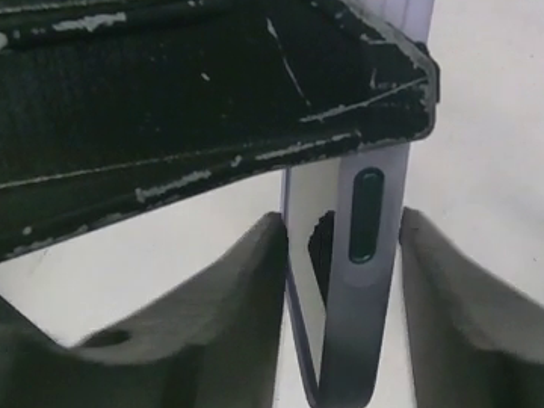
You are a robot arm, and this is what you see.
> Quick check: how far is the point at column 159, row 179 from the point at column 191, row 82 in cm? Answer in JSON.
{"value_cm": 1.3}
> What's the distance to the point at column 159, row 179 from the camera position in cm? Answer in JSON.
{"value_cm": 7.8}
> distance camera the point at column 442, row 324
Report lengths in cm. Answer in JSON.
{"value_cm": 8.7}
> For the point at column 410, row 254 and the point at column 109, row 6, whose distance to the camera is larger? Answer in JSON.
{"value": "point at column 410, row 254"}
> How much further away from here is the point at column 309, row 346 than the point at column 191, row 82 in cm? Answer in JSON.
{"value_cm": 5.1}
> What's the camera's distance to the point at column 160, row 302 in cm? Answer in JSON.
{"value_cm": 9.5}
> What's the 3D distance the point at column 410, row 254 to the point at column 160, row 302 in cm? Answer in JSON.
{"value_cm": 5.7}
